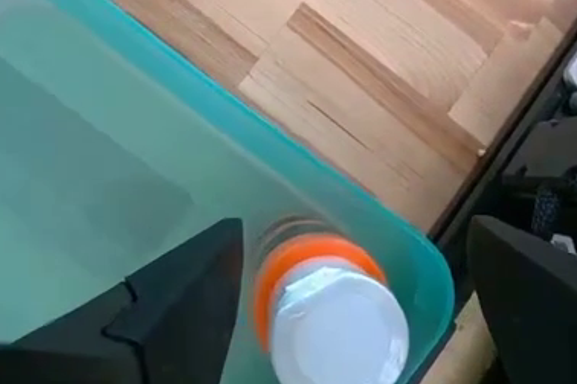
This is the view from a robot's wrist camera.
### Looking at this photo, which direction (right or left) should the gripper shift to line up with the green tray at [17, 148]?
left

### From the camera's viewpoint, does the white cap at [324, 322] sit closer or farther than the green tray at [17, 148]?
closer

### To end up at the white cap at [324, 322], should the green tray at [17, 148] be nudged left or right?
right

### quick one: in the image, would the white cap at [324, 322] go down or up to get to the green tray at [17, 148]?
up

